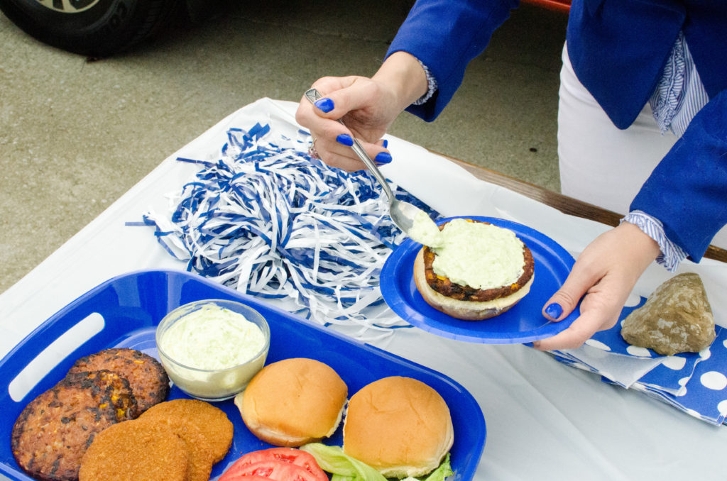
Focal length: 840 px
How far away from the viewer does the blue paper plate at [500, 325] sit? Measure in millimetres. A rough figure will do.
Answer: 722 millimetres
How far is the blue paper plate at [500, 325] away from the bottom bun at [463, 305]? Measure in millimetres. A rough figure will do.
Answer: 44 millimetres
What's the camera's distance to the bottom bun at [463, 305]? Measure in millimetres. A rough figure will do.
Answer: 700 millimetres
